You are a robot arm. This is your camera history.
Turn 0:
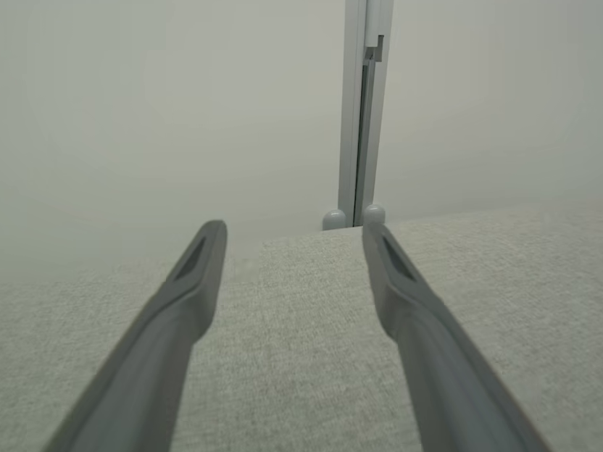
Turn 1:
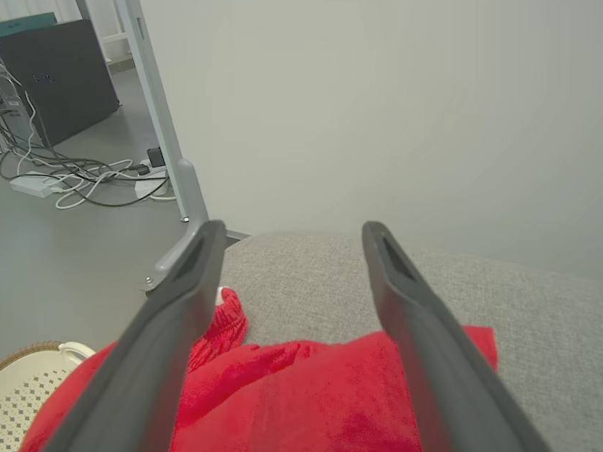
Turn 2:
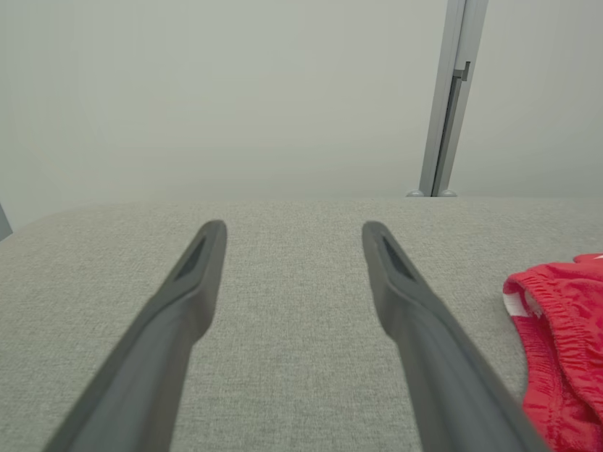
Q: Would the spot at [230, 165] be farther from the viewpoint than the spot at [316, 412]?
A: Yes
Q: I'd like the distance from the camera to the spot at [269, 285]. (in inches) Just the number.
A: 11.8
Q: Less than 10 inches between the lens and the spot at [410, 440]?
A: Yes
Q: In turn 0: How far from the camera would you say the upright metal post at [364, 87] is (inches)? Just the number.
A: 20.3
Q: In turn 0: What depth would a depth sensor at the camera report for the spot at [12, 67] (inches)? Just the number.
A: 15.5
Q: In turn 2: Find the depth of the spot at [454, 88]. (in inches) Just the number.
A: 26.1
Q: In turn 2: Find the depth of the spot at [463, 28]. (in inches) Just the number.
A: 23.7
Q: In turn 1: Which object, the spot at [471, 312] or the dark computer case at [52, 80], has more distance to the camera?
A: dark computer case at [52, 80]
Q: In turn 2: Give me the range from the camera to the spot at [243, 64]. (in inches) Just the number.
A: 25.1
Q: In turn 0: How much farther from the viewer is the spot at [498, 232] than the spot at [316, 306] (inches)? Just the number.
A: 3.1
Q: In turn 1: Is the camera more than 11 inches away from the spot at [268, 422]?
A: No
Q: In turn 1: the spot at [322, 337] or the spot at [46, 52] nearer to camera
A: spot at [322, 337]
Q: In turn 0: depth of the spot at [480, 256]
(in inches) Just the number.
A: 9.0
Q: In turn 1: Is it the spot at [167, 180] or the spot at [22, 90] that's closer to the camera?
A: spot at [167, 180]
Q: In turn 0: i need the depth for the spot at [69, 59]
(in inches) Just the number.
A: 15.9
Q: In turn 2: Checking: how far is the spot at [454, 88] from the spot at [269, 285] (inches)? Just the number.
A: 22.9
